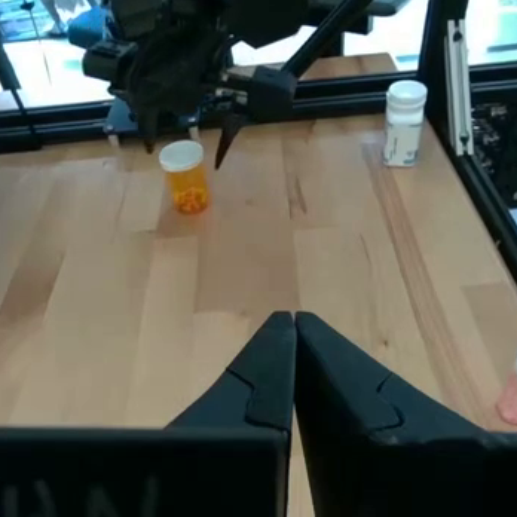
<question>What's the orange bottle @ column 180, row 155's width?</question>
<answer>Around 38 millimeters across.</answer>
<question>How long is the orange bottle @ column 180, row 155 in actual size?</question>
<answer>I make the orange bottle @ column 180, row 155 about 75 millimeters.</answer>
